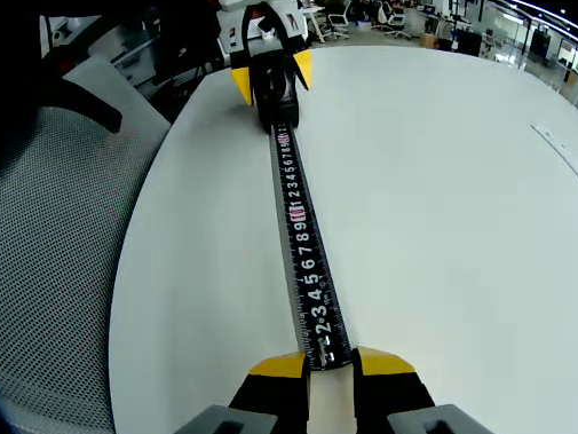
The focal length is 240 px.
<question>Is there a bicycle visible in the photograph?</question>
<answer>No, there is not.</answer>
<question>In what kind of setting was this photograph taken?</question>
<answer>It was taken indoors, in what appears to be an open office.</answer>
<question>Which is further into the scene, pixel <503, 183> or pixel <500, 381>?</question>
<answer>pixel <503, 183></answer>
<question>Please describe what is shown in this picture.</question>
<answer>Two grippers with yellow-and-black fingers are at opposite ends of an extended black tape measure on a white table, with an office area visible in the background.</answer>
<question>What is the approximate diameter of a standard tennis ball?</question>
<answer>A standard tennis ball is approximately 6.7 centimetres in diameter.</answer>
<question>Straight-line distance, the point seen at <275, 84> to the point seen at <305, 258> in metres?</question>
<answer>0.183 meters</answer>
